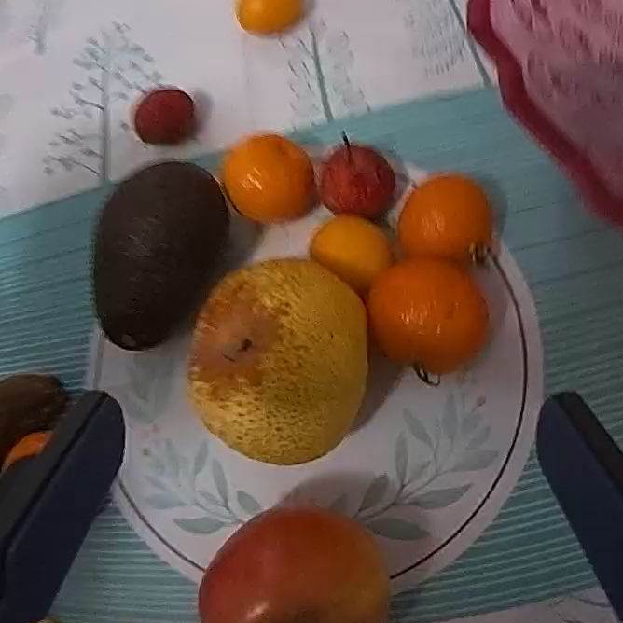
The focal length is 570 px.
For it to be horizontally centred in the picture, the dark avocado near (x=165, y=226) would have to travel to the right.
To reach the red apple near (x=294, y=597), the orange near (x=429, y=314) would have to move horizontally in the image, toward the left.
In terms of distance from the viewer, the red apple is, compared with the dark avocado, closer.
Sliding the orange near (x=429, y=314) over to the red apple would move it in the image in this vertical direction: down.
